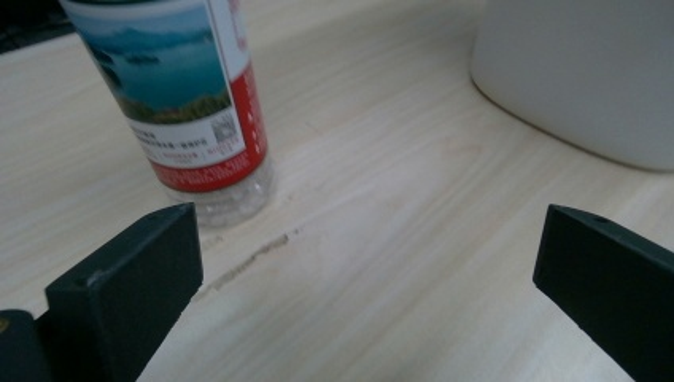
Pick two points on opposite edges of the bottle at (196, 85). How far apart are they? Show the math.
Real span ~ 5.7 cm
Edge pixels: (129, 123), (248, 57)
Span in the image = sqrt((248 - 129)**2 + (123 - 57)**2) = 136 px
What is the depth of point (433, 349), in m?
0.162
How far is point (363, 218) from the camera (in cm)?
20.6
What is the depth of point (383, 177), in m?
0.225
